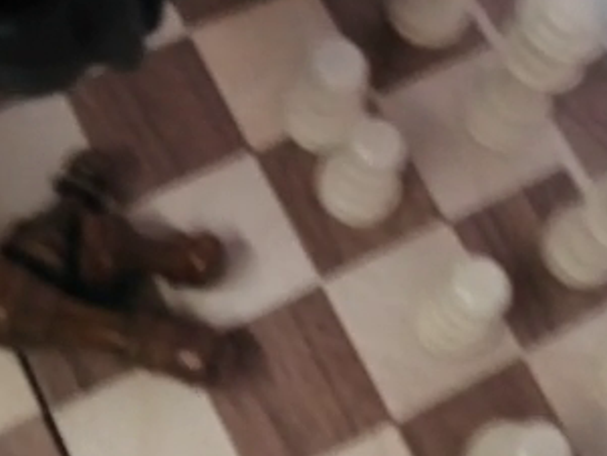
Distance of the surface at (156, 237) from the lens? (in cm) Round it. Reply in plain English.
From the lens, the surface at (156, 237) is about 20 cm away.
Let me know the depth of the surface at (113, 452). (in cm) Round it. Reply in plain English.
Along the camera's viewing axis, the surface at (113, 452) is 19 cm out.
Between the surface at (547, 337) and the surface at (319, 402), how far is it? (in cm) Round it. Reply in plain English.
A straight line from the surface at (319, 402) to the surface at (547, 337) would be 5 cm long.
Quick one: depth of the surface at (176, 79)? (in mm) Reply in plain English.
The depth of the surface at (176, 79) is 215 mm.
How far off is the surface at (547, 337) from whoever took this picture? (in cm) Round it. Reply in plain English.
The surface at (547, 337) sits 20 cm from the camera.
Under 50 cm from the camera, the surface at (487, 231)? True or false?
True.
